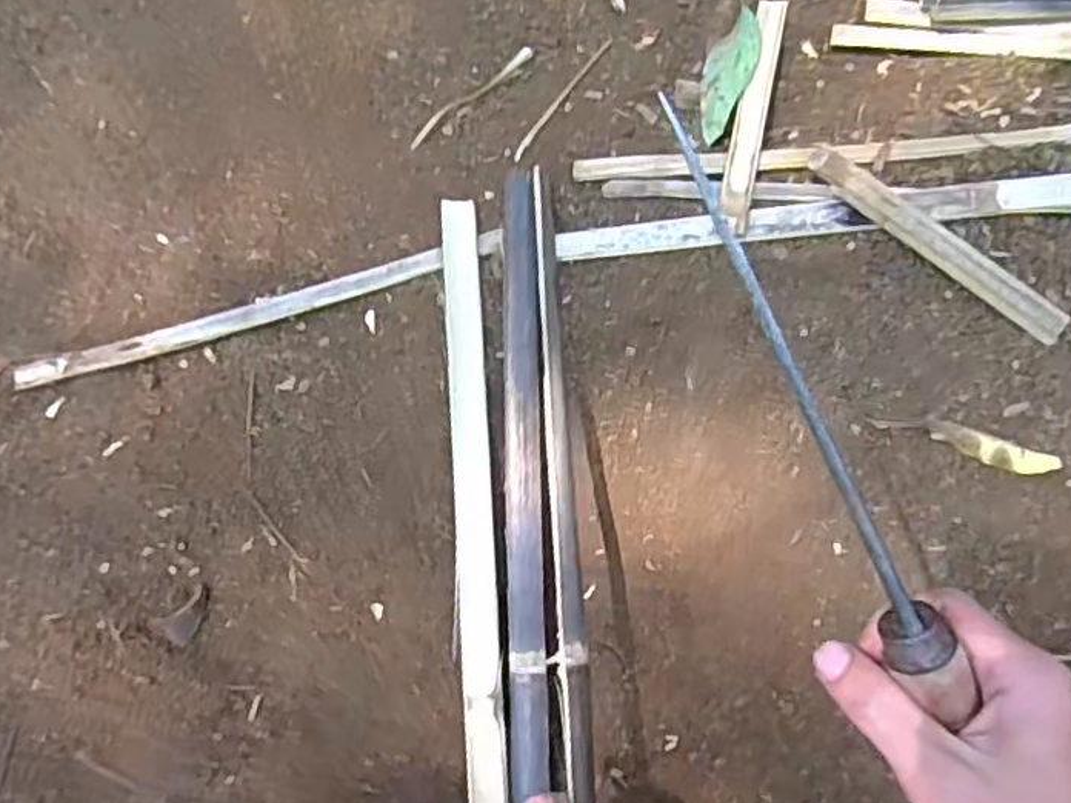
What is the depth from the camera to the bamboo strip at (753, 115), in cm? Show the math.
Opposite edges: (779, 0), (733, 229)
Actual size across the line of sight ≈ 21.3 cm
Size in pixels = √((779 - 733)² + (229 - 0)²) = 234 px
Focal length ≈ 880 px
Depth = focal length · actual size / size in pixels = 880 · 21.3 / 234 = 80.1 cm
